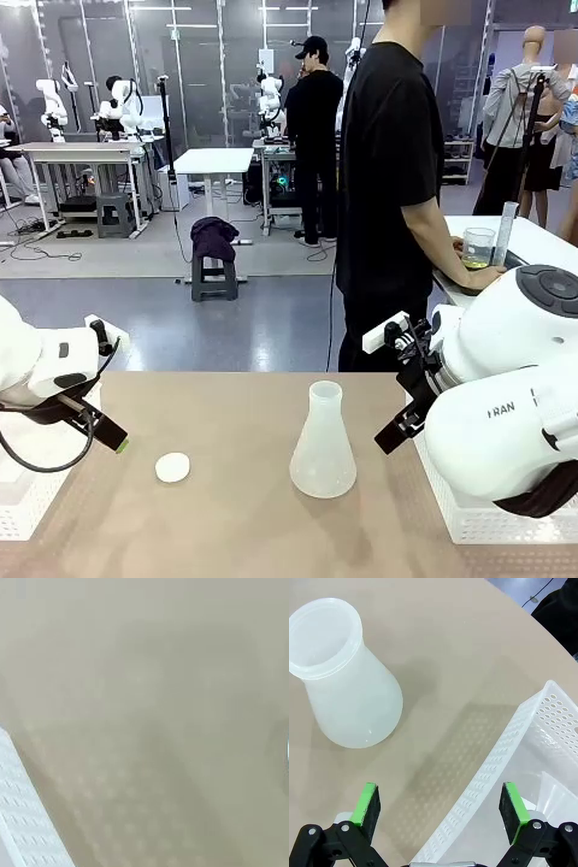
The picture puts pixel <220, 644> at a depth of 0.271 m.
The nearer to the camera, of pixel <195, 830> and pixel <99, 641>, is pixel <195, 830>.
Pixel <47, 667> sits 0.300 m from the camera.
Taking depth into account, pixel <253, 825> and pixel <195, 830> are 0.033 m apart.
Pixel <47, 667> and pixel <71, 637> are 0.025 m apart.
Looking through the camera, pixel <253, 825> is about 0.239 m away.
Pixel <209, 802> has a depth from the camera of 0.249 m.
